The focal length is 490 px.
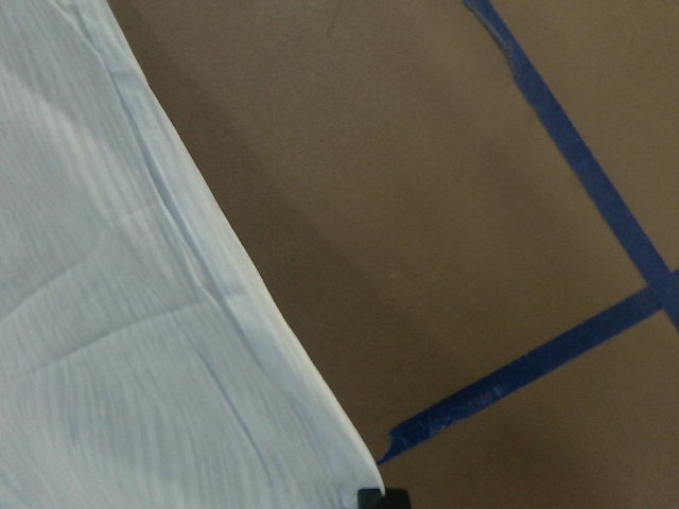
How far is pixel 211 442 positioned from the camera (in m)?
0.19

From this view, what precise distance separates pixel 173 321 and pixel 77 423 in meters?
0.06

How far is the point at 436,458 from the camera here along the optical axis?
18.9 cm

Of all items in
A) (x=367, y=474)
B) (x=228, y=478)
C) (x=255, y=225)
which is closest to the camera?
(x=367, y=474)

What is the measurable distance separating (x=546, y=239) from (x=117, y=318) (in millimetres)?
174

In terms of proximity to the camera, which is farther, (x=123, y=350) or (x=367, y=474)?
(x=123, y=350)

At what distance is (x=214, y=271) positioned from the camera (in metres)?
0.19

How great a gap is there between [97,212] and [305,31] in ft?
0.39

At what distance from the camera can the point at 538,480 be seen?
185 millimetres

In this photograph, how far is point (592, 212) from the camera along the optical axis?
0.635ft

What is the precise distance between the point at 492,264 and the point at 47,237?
0.18 m

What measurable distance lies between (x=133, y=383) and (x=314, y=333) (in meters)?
0.07

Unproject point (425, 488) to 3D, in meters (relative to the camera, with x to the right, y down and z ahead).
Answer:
(0.033, 0.091, 0.188)

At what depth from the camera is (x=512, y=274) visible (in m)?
0.19

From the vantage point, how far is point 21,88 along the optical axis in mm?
212

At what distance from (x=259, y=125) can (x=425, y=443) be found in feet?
0.48

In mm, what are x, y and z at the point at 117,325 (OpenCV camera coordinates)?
(-89, 29, 196)

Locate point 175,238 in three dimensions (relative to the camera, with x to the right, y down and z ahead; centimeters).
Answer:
(-6.5, -0.6, 19.4)

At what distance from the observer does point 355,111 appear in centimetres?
20.8

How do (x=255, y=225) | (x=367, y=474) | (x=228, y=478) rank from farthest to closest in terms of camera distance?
(x=255, y=225), (x=228, y=478), (x=367, y=474)

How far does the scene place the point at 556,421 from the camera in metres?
0.19
